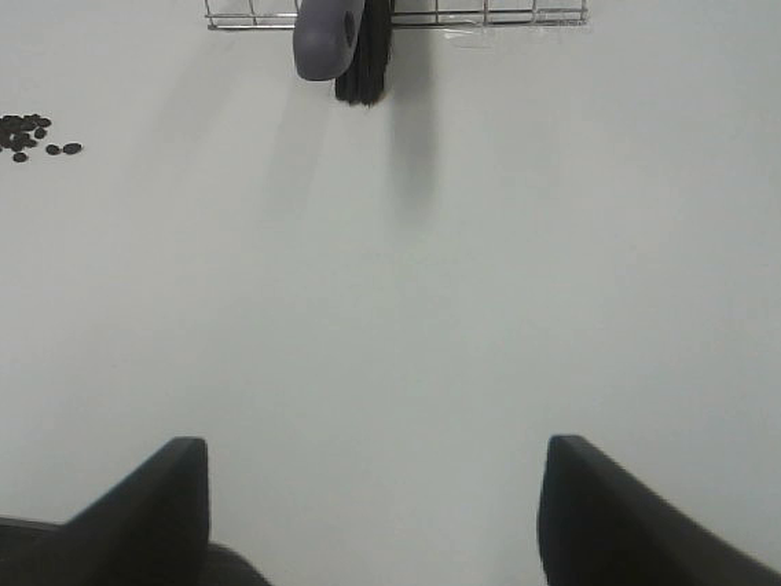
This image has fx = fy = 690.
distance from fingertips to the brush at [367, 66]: 42.5cm
